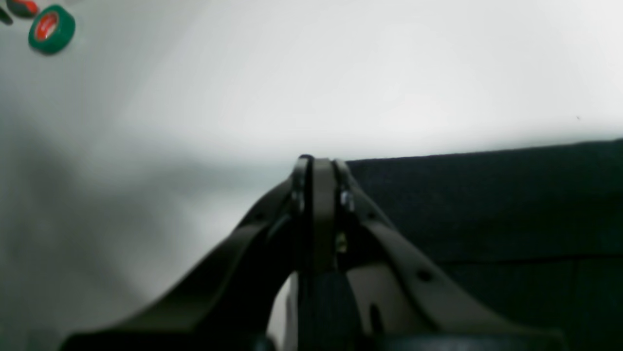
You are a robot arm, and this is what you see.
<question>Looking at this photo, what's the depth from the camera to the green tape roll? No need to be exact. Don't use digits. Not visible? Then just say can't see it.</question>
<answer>thirty centimetres</answer>
